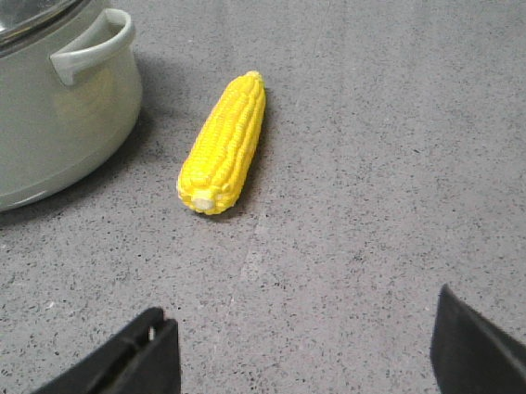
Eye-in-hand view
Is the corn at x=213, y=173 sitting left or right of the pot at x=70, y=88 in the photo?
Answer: Right
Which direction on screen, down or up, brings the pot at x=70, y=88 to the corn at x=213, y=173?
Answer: Down
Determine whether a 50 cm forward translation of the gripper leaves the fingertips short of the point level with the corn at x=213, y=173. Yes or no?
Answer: No
